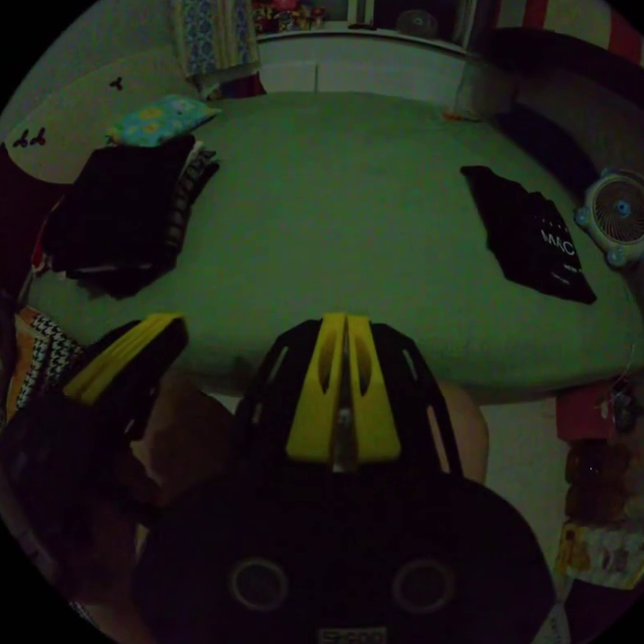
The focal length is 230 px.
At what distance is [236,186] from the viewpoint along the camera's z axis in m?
0.71

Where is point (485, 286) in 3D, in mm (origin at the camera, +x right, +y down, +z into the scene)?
(414, -94, 486)

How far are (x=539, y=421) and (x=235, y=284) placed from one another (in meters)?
1.80

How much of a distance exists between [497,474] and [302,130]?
214.5 centimetres

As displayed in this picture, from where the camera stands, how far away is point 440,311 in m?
0.48

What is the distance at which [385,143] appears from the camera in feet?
2.64

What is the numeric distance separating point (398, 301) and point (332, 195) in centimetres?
40.3

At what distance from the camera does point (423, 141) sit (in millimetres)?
830

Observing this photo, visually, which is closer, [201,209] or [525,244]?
[525,244]

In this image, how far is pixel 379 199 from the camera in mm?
628

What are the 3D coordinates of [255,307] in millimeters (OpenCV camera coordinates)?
(-154, -33, 521)

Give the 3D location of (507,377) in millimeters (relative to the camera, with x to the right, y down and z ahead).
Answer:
(459, 139, 442)

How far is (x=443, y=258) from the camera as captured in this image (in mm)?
525

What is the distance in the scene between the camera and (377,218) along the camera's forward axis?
0.59m

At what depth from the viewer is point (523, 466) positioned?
866mm

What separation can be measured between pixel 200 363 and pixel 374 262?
48.4 cm

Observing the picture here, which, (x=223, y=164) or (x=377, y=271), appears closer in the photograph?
(x=377, y=271)

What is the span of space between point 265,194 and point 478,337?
746mm

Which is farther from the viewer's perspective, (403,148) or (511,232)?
(403,148)

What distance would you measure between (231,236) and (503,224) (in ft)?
2.66

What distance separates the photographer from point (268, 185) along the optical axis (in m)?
0.70
